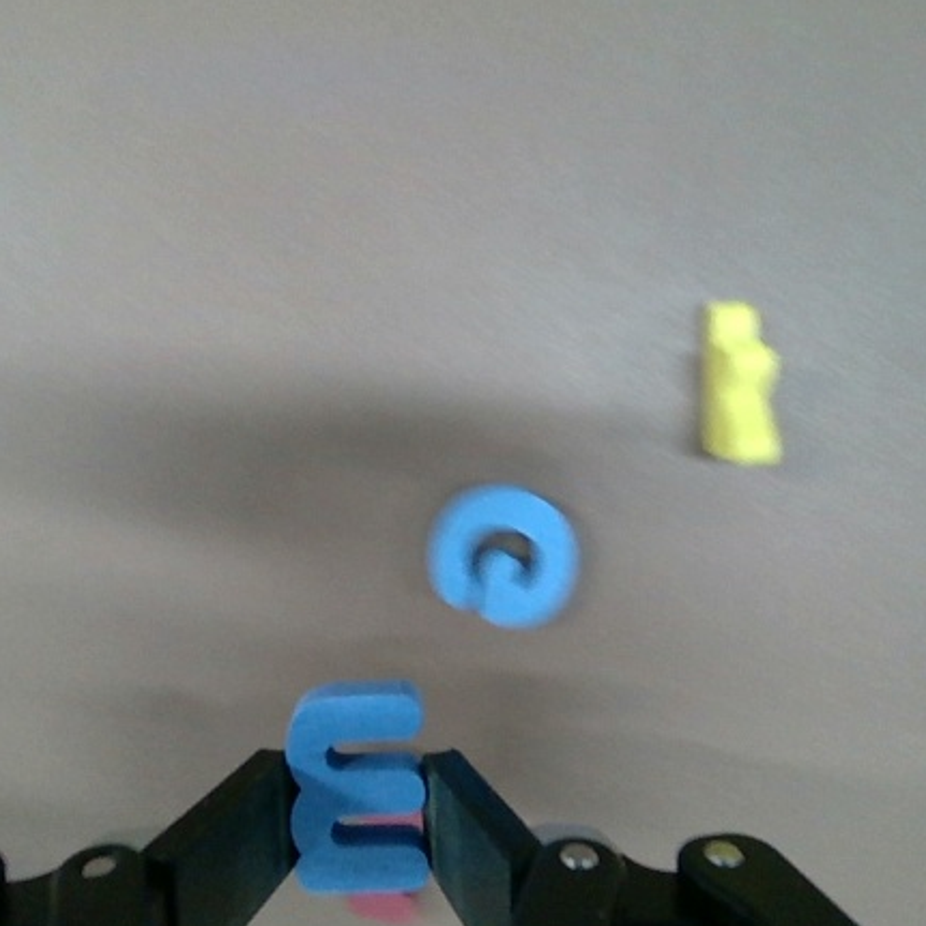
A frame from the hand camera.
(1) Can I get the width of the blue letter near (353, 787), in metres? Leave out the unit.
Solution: 0.022
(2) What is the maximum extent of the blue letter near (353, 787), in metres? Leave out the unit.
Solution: 0.038
